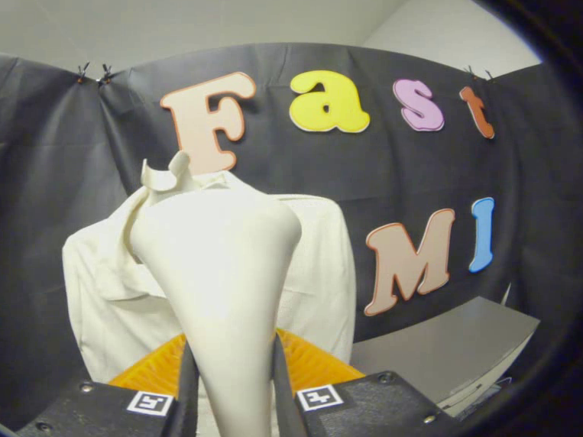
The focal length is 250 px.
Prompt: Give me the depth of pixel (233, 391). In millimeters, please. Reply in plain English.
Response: Pixel (233, 391) has a depth from the camera of 87 millimeters.

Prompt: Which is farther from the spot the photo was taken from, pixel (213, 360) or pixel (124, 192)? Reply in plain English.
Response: Between pixel (213, 360) and pixel (124, 192), the greater distance from the camera belongs to pixel (124, 192).

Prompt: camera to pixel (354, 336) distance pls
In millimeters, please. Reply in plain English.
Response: The distance between the lens and pixel (354, 336) is 706 millimeters.

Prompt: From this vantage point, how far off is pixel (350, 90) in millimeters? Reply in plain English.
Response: By my estimate, pixel (350, 90) is 639 millimeters from the camera.

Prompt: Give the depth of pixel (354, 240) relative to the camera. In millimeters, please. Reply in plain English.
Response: Seen from the camera, pixel (354, 240) lies at a depth of 674 millimeters.

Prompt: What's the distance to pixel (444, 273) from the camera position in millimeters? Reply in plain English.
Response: Seen from the camera, pixel (444, 273) lies at a depth of 729 millimeters.

